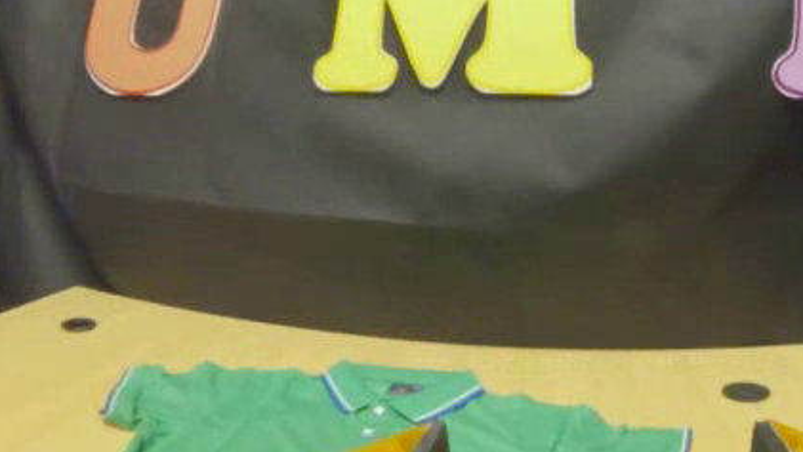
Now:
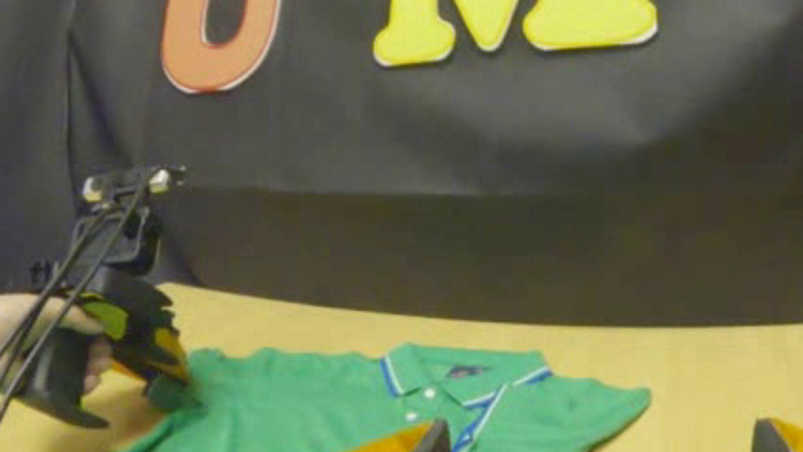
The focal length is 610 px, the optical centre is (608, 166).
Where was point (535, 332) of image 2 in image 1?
[459, 352]
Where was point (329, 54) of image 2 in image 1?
[265, 72]
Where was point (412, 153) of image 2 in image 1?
[346, 179]
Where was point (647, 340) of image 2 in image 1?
[560, 361]
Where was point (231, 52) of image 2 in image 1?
[162, 58]
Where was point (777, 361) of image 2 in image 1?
[682, 381]
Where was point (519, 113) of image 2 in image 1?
[454, 150]
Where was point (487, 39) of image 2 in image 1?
[429, 76]
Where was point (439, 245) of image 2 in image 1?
[366, 267]
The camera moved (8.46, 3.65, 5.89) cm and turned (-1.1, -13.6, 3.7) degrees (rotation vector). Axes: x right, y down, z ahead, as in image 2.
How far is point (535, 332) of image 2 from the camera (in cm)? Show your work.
Same point in image 1: (459, 352)
Lens distortion: too large to triangulate
Depth ≈ 68.5 cm
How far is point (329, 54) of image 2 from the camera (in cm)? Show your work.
Same point in image 1: (265, 72)
Lens distortion: too large to triangulate
Depth ≈ 71.5 cm
